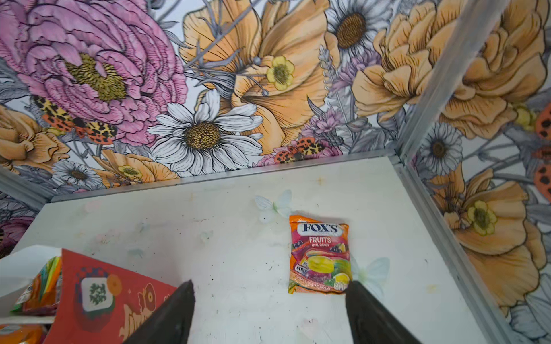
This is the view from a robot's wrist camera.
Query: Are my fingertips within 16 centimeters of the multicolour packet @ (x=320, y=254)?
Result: no
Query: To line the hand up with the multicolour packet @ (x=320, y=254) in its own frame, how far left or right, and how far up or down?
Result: 10.6 centimeters right and 21.2 centimeters down
